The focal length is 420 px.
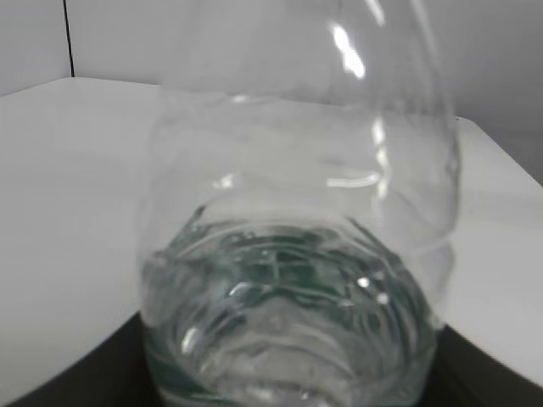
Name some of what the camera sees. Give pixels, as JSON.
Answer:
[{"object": "bottle", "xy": [297, 253]}]

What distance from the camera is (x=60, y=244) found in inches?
9.57

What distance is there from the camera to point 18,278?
214mm

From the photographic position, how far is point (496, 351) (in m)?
0.193

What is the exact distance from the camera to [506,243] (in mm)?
277

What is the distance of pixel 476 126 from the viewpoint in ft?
1.600

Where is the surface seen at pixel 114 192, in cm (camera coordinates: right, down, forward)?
(-11.4, 0.2, 30.4)

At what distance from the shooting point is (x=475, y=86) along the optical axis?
0.498 m

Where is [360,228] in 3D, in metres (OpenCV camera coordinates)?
(0.059, 0.026, 0.279)

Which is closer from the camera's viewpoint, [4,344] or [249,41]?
[4,344]

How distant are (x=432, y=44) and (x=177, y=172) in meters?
0.335

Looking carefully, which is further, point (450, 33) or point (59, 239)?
point (450, 33)

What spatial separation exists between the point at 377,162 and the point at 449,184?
6.6 cm

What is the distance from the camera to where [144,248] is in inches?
9.63

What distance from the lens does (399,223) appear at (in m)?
0.286

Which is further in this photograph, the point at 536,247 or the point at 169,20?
the point at 169,20

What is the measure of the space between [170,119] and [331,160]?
0.615ft

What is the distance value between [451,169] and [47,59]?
1.705 feet
